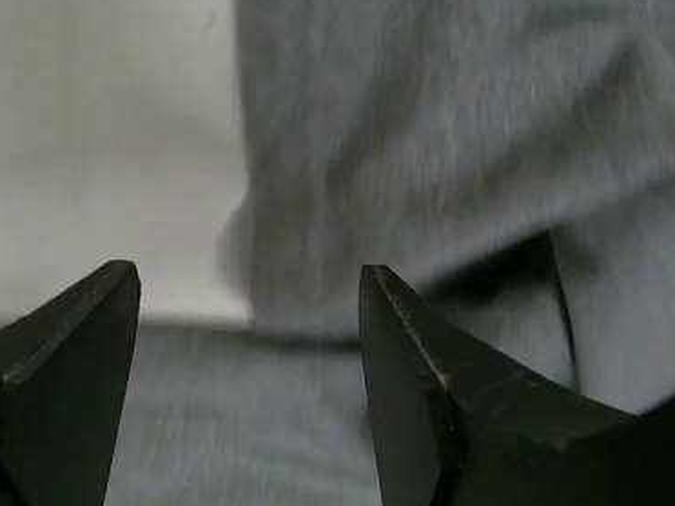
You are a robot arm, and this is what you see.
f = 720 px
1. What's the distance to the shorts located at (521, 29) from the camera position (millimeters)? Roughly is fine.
197 mm
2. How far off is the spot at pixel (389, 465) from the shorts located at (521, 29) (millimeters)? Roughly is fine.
132 mm
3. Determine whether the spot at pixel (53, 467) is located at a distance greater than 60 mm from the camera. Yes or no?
yes
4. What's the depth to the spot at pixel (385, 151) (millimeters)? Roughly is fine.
203 mm
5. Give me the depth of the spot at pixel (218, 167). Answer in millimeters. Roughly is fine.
193 mm
